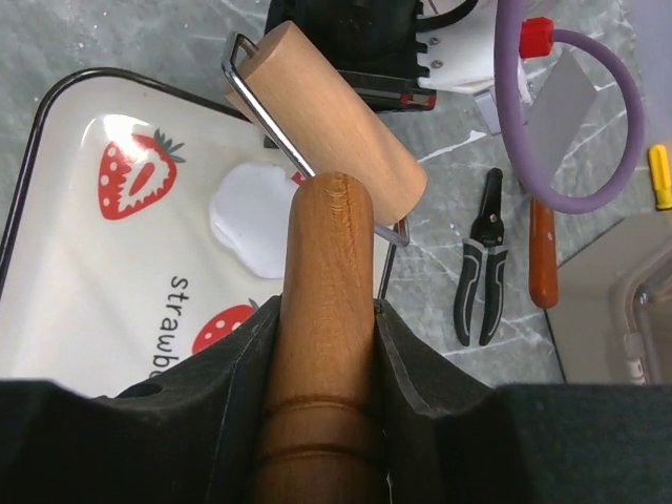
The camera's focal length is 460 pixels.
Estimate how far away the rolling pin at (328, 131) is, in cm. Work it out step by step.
Physical span: about 3.3 cm
Opposite edges: (303, 154), (362, 101)
Span in pixels = sqrt((362 - 303)^2 + (154 - 101)^2) = 79 px
Depth = focal length * physical span / span in pixels = 460 * 3.3 / 79 = 19.2 cm
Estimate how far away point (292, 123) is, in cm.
18.3
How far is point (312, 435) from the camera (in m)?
0.094
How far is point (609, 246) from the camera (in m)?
0.495
